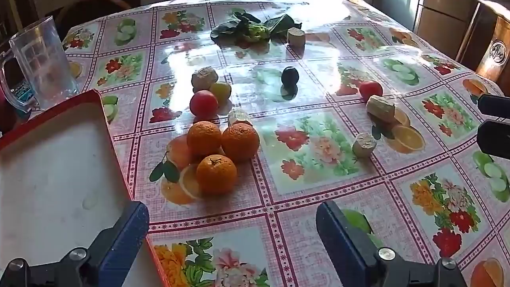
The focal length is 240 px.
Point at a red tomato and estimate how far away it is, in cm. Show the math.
Position in the image: (203, 105)
Endpoints: (193, 95), (215, 115)
Span in the image = √((215 - 193)² + (115 - 95)²) = 30 px
Real span ≈ 3.4 cm
Depth = focal length × real span / span in the image = 240 × 3.4 / 30 = 27.2 cm
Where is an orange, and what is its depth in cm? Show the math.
Position in the image: (216, 173)
Endpoints: (196, 174), (236, 174)
Span in the image = 236 - 196 = 40 px
Real span ≈ 3.4 cm
Depth = focal length × real span / span in the image = 240 × 3.4 / 40 = 20.4 cm
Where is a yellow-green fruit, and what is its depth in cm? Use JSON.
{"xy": [220, 89], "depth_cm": 29.7}
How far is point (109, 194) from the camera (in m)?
0.211
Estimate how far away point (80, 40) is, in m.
0.421
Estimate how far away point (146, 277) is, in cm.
15.6
